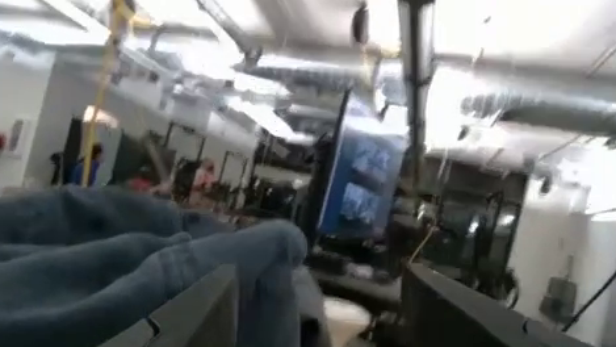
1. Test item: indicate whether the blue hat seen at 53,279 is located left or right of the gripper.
Left.
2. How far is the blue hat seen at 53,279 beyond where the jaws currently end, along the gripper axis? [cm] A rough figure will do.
About 3 centimeters.
